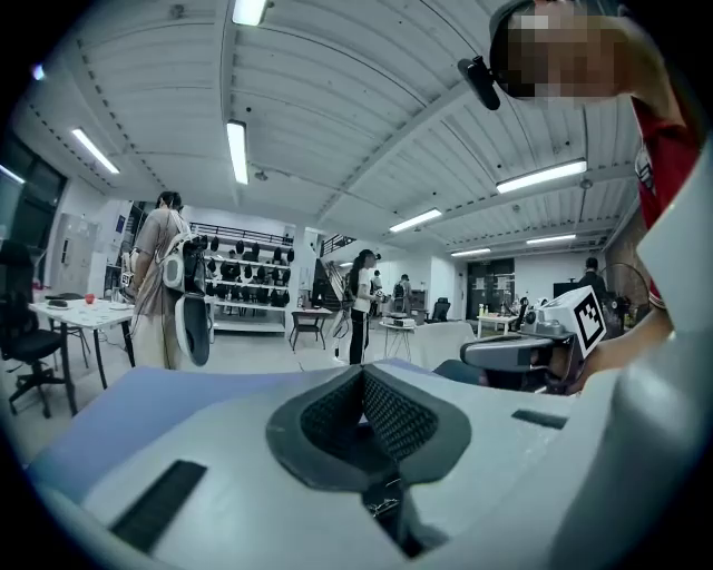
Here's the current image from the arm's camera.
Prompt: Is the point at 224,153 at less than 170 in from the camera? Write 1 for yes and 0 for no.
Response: 1

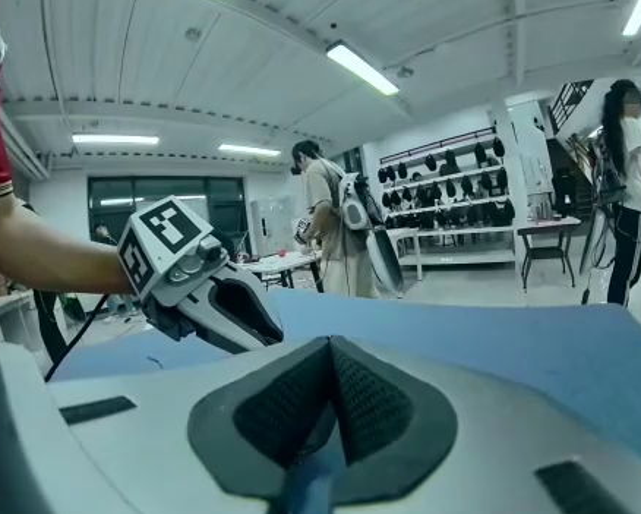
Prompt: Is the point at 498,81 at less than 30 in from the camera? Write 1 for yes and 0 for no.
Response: 0

